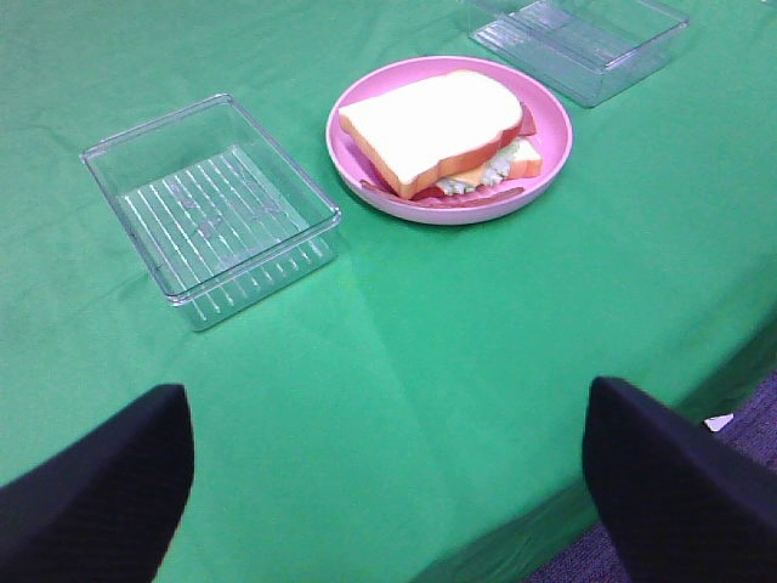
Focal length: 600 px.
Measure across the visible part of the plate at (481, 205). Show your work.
True size: about 20.6 cm
Edge pixels: (327, 140), (572, 140)
Size in pixels = 572 - 327 = 245 px
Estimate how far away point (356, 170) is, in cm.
51.6
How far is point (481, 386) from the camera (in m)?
0.393
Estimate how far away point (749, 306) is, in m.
0.428
